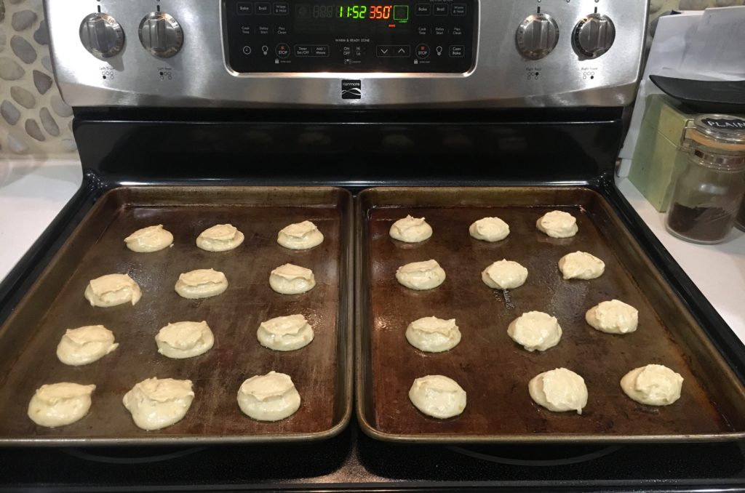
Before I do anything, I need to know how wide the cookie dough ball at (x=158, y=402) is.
Roughly 2.6 in.
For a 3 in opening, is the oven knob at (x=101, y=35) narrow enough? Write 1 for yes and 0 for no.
1
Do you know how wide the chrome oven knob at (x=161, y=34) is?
Roughly 2.2 in.
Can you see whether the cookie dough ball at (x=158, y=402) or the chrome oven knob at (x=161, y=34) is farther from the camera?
The chrome oven knob.
